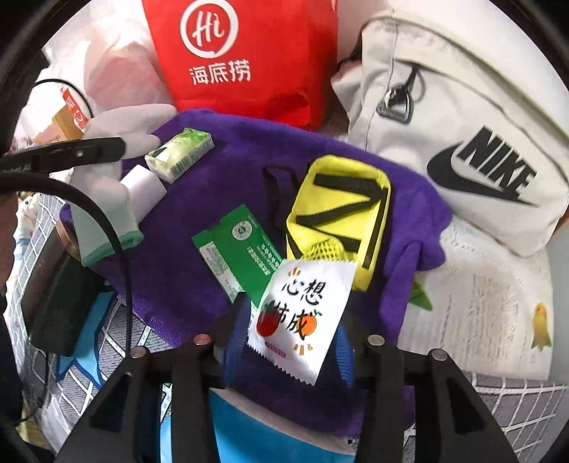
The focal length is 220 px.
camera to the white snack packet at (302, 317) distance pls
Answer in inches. That's 4.1 inches.
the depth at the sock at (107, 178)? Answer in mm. It's roughly 100 millimetres from the lens.
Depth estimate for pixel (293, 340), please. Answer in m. Approximately 0.102 metres.
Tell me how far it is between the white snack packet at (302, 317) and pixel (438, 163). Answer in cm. Roughly 17.1 centimetres in a straight line.
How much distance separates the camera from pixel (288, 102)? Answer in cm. 20.6 centimetres from the camera.
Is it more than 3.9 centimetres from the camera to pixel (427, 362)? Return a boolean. true
